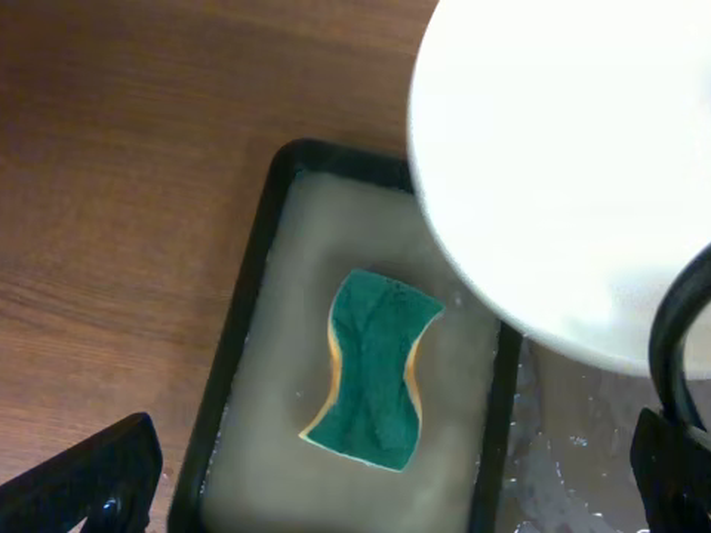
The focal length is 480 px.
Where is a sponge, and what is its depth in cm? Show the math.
Location: (363, 427)
Edge pixels: (354, 458), (396, 282)
Apparent size = sqrt((396 - 354)^2 + (458 - 282)^2) = 181 px
Physical size ≈ 11.1 cm
Distance from the camera = focal length * physical size / apparent size = 480 * 11.1 / 181 = 29.4 cm
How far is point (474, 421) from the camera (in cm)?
33.1
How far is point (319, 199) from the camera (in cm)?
36.2
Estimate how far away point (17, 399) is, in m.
0.31
